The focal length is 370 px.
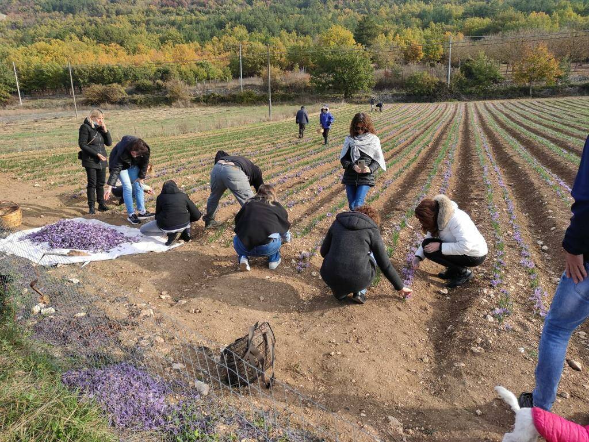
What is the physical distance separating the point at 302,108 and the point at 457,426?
19.5 metres

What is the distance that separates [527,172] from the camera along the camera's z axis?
11828 millimetres

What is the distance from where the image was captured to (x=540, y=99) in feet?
167

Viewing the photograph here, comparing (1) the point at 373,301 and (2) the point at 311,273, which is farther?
(2) the point at 311,273

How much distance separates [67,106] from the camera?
6950 centimetres

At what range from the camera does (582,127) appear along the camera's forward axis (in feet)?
70.1

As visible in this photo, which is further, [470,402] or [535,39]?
[535,39]

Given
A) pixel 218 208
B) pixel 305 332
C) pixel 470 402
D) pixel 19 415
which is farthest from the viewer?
pixel 218 208

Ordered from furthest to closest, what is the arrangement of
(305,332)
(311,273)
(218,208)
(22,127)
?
1. (22,127)
2. (218,208)
3. (311,273)
4. (305,332)

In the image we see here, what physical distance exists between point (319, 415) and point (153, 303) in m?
2.92

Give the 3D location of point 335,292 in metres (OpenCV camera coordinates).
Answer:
(0.53, 0.91, 4.75)

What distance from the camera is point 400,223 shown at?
7.65 metres

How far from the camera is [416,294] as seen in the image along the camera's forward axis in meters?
5.20

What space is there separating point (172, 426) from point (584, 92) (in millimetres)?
71857

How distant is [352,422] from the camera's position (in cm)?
315

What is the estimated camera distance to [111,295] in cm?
506

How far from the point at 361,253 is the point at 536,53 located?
7884 centimetres

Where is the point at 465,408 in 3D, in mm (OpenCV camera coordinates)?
(1518, 1669, 3301)

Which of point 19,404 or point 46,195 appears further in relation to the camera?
point 46,195

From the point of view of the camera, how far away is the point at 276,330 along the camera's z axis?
177 inches

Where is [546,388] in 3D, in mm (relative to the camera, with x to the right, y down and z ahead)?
(1956, 1298, 2877)

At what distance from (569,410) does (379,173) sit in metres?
10.0

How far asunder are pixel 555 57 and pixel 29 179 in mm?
88493
